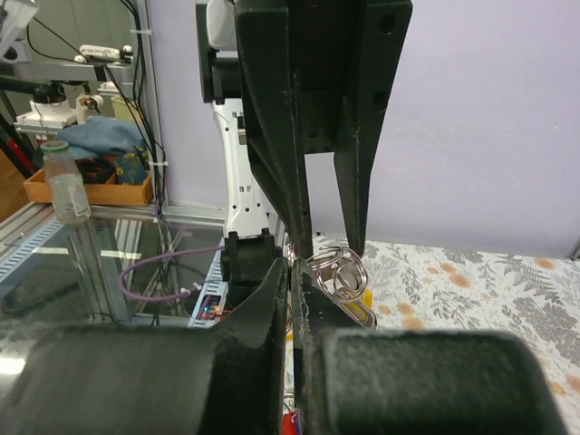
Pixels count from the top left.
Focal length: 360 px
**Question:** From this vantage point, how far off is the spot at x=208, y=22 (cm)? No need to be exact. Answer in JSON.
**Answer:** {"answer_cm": 42}

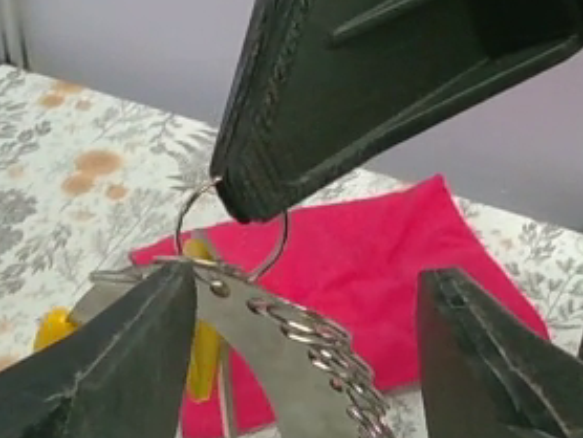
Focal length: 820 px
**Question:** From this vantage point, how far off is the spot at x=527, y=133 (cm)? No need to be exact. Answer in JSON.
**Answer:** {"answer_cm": 78}

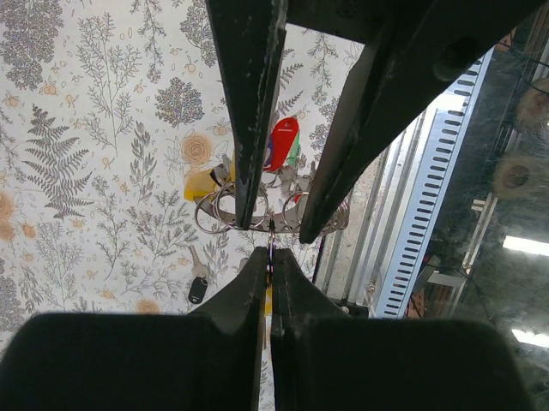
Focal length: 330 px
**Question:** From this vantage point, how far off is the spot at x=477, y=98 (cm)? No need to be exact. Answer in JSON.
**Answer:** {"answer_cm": 38}

